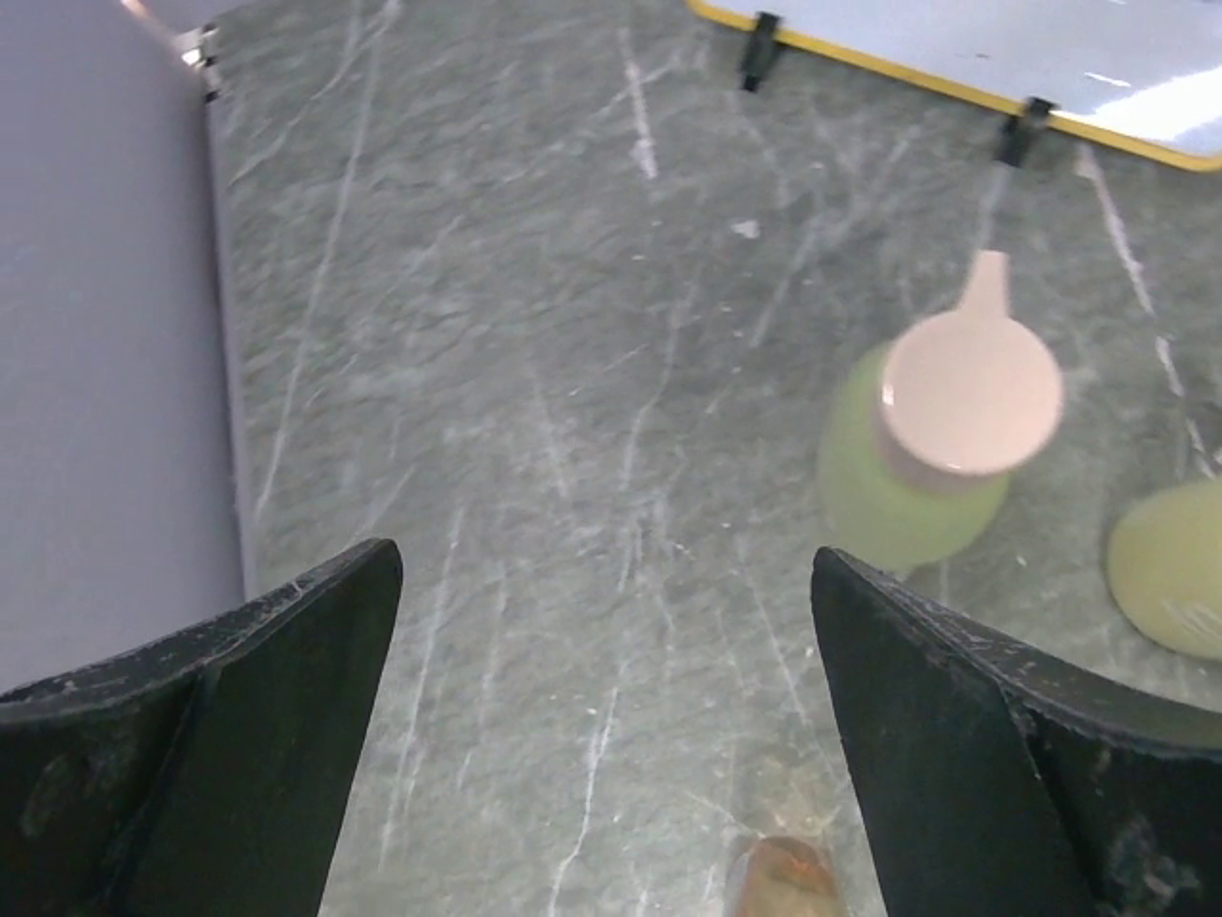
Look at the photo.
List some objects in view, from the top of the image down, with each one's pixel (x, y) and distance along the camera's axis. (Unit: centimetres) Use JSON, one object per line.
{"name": "white board", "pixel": [1142, 77], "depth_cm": 35.2}
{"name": "gray panel", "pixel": [117, 512], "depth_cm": 39.8}

